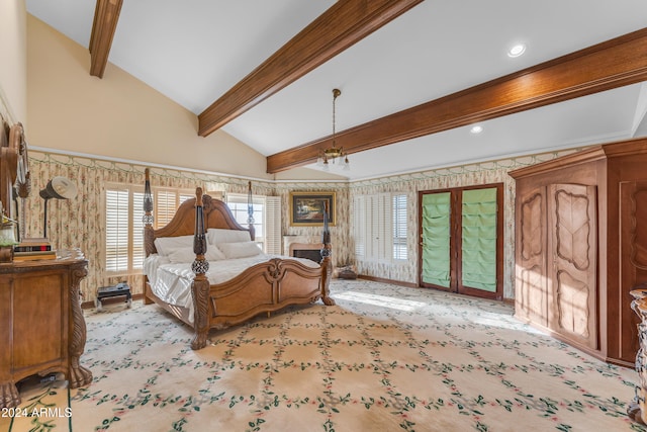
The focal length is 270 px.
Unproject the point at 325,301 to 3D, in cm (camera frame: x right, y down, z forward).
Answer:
(2, 141, 442)

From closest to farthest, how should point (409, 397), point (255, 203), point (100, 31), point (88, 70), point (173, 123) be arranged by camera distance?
1. point (409, 397)
2. point (100, 31)
3. point (88, 70)
4. point (173, 123)
5. point (255, 203)

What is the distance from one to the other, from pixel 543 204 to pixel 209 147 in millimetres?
5763

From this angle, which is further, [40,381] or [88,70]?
[88,70]

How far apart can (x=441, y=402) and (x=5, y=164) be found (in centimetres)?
378

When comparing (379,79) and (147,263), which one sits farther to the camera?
(147,263)

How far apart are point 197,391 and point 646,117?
552cm

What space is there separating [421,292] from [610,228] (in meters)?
3.16

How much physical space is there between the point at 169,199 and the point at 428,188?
5.16 m

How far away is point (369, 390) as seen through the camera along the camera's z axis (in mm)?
2150

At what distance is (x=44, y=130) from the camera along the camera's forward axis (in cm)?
384

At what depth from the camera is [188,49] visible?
3527 millimetres

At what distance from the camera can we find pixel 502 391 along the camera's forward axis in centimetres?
216

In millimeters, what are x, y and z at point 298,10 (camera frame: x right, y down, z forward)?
(-246, -2041, 2676)

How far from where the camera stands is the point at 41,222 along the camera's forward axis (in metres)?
3.80

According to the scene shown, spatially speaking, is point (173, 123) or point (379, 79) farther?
point (173, 123)

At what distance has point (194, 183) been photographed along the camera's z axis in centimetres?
543

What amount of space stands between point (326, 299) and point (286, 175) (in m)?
3.49

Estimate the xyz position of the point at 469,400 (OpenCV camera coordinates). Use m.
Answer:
(1.11, 1.39, 2.04)

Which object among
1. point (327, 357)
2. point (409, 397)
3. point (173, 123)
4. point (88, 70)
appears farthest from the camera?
point (173, 123)

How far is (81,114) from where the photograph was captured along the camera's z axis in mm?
4121

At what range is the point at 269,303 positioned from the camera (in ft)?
12.2

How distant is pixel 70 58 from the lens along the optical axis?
13.1 feet
